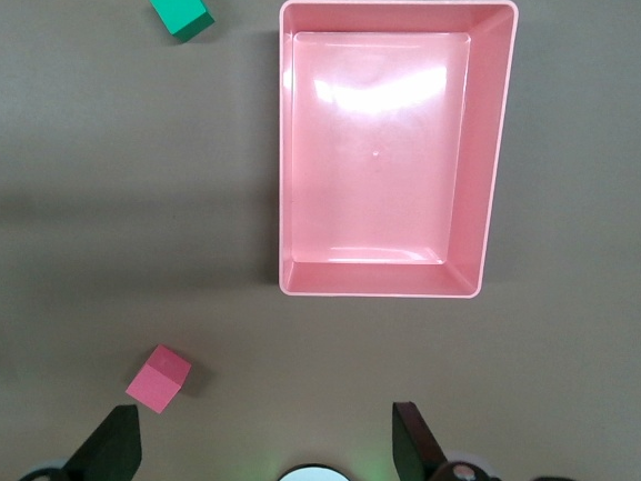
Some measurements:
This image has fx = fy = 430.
Looking at the image, the pink tray at (394, 84) is positioned relative to the pink cube at (160, 379) in this vertical direction: up.
In this shot, the vertical image direction of the green cube at (177, 3) with respect to the pink cube at (160, 379) is up.
Since the pink tray at (394, 84) won't move, the green cube at (177, 3) must go to the right in the image to meet it.
To be horizontally centred in the photo, the pink cube at (160, 379) would need to move right.
